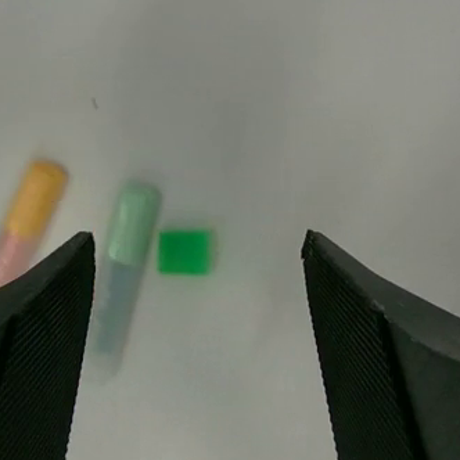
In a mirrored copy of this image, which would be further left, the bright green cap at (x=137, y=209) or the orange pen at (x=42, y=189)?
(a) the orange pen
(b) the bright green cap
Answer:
(b) the bright green cap
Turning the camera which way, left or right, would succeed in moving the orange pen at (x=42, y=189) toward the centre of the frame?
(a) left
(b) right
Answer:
(a) left
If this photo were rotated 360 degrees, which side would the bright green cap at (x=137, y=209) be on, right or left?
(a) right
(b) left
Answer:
(b) left
